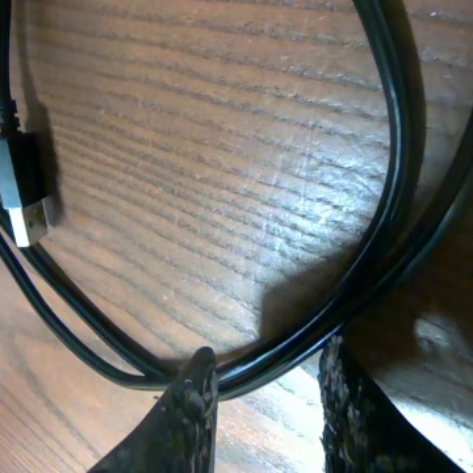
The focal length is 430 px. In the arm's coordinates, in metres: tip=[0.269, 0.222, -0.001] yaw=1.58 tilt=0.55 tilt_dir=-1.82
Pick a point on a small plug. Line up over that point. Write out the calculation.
Small plug: at (15, 150)
Where the gripper would land: (278, 370)
Gap right in the picture ≈ -0.084 m
Gap up in the picture ≈ 0.049 m
Picture right, in the arm's axes = (cos(yaw), sin(yaw)) = (cos(1.58), sin(1.58)) = (-0.009, 1.000)
Picture up, in the arm's axes = (-sin(yaw), cos(yaw)) = (-1.000, -0.009)
Move = gap right × picture right + gap up × picture up = -0.084 × (-0.009, 1.000) + 0.049 × (-1.000, -0.009) = (-0.048, -0.084) m
New position = tip + move = (0.269, 0.222) + (-0.048, -0.084) = (0.221, 0.138) m
Length of the move = √((-0.048)² + (-0.084)²) = 0.097 m
Lined up to begin with (within 0.02 m)? 0.097 ≥ 0.02, so no
